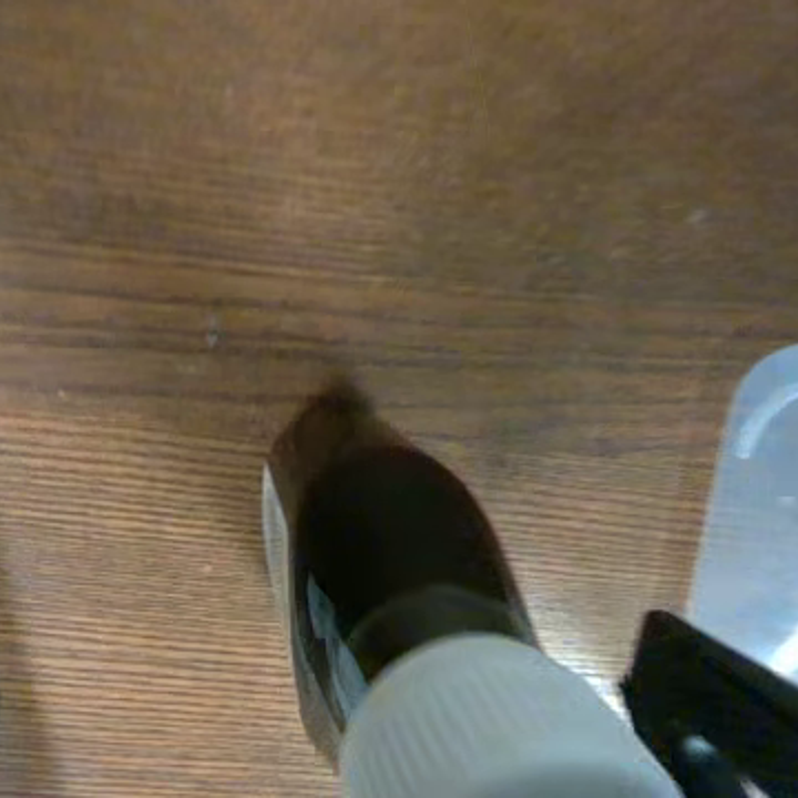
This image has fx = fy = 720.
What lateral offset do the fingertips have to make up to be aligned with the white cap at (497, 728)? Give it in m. right: 0.016 metres
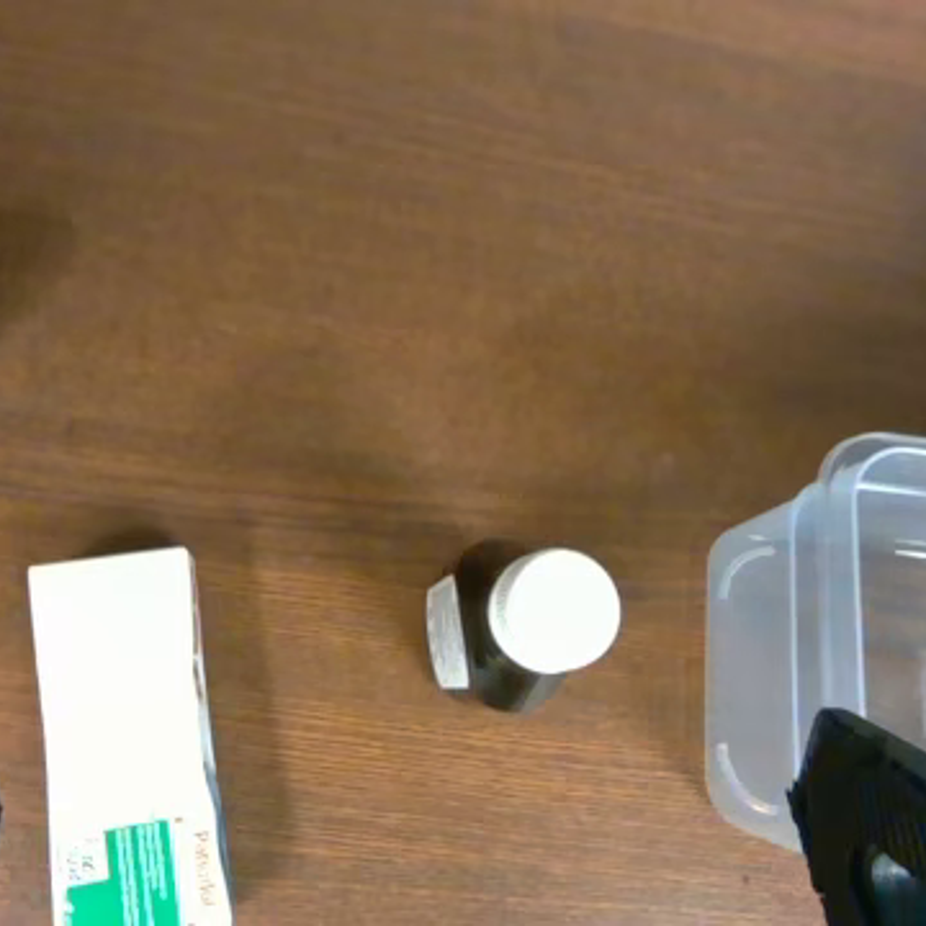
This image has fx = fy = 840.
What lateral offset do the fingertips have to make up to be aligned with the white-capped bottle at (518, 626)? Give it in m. right: 0.028 metres
